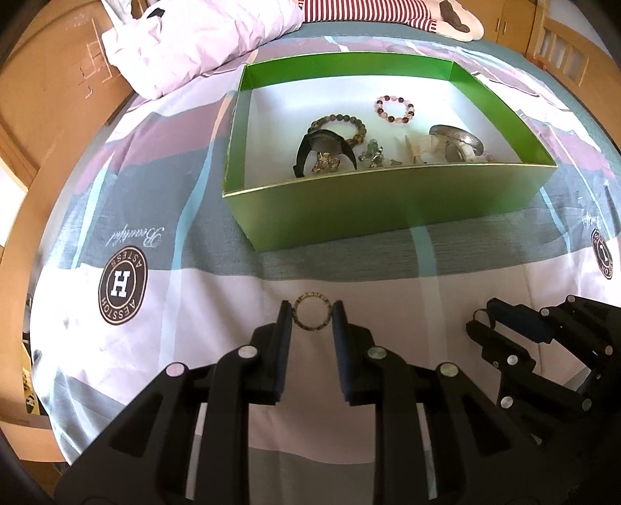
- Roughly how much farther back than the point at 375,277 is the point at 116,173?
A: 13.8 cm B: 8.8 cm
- B: 8.8 cm
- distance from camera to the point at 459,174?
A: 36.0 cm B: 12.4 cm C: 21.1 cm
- B: 12.4 cm
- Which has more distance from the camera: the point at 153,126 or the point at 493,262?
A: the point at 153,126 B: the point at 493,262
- A: the point at 153,126
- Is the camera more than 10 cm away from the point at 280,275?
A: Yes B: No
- A: Yes
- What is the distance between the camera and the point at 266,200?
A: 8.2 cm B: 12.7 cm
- B: 12.7 cm
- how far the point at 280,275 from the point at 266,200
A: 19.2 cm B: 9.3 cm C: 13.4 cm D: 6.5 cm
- D: 6.5 cm
